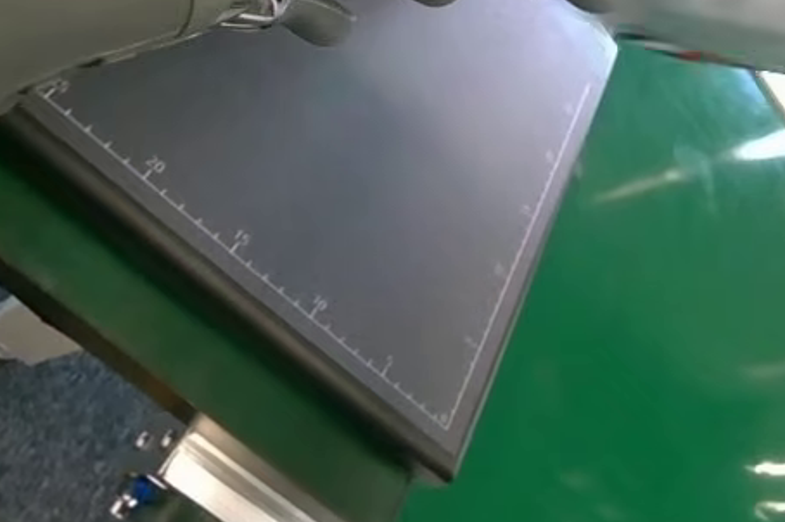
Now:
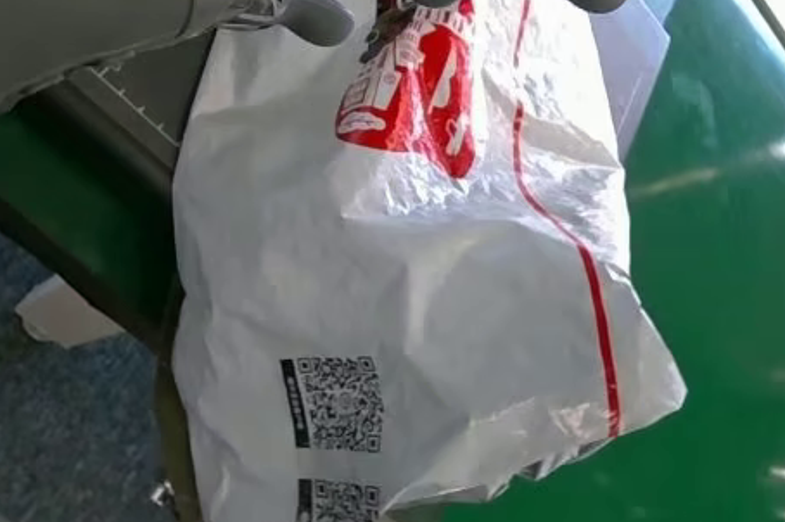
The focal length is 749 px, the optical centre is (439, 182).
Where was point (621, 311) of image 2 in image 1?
moved
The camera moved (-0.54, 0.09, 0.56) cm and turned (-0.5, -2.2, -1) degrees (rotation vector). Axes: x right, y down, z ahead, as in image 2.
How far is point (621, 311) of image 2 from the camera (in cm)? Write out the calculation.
In image 1: it moved, so can't triangulate
Depth ≈ 22.7 cm
